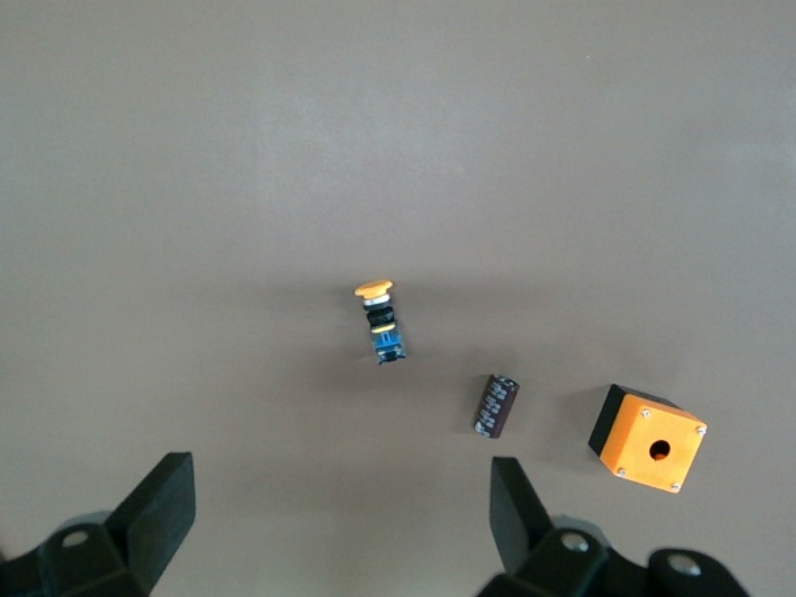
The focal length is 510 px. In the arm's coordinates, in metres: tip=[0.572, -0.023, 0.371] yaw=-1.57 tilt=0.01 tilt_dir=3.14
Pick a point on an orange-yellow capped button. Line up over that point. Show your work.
Orange-yellow capped button: at (380, 321)
Going straight down, the gripper lands at: (366, 301)
Gap right in the picture ≈ 0.014 m
Gap up in the picture ≈ -0.020 m
Picture right, in the arm's axes = (cos(yaw), sin(yaw)) = (cos(-1.57), sin(-1.57)) = (0.001, -1.000)
Picture up, in the arm's axes = (-sin(yaw), cos(yaw)) = (1.000, 0.001)
Move = gap right · picture right + gap up · picture up = 0.014 · (0.001, -1.000) + (-0.020) · (1.000, 0.001) = (-0.020, -0.014) m
Target = tip + move = (0.572, -0.023) + (-0.020, -0.014) = (0.552, -0.037) m
Length of the move = √((-0.020)² + (-0.014)²) = 0.024 m
Already lined up (within 0.02 m)? 0.024 ≥ 0.02, so no
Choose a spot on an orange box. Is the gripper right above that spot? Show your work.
Orange box: at (647, 437)
Going straight down, the gripper lands at: (366, 301)
Gap right in the picture ≈ 0.274 m
Gap up in the picture ≈ -0.133 m
Picture right, in the arm's axes = (cos(yaw), sin(yaw)) = (cos(-1.57), sin(-1.57)) = (0.001, -1.000)
Picture up, in the arm's axes = (-sin(yaw), cos(yaw)) = (1.000, 0.001)
Move = gap right · picture right + gap up · picture up = 0.274 · (0.001, -1.000) + (-0.133) · (1.000, 0.001) = (-0.133, -0.274) m
Target = tip + move = (0.572, -0.023) + (-0.133, -0.274) = (0.439, -0.297) m
Length of the move = √((-0.133)² + (-0.274)²) = 0.305 m
Lined up (within 0.02 m)? 0.305 ≥ 0.02, so no
